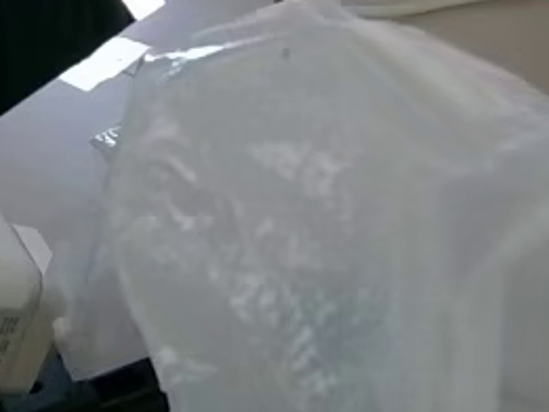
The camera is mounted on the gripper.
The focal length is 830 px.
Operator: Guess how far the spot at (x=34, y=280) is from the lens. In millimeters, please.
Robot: I'd estimate 219 millimeters.
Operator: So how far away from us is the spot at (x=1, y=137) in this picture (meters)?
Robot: Roughly 0.657 meters from the viewpoint.
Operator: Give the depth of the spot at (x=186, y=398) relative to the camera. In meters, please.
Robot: Its depth is about 0.071 meters.
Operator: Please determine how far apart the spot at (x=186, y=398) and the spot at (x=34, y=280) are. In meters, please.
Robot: It comes to 0.158 meters.
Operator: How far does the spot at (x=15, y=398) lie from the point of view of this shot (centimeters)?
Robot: Maybe 22.9 centimeters.
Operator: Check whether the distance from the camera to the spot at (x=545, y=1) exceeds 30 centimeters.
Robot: yep
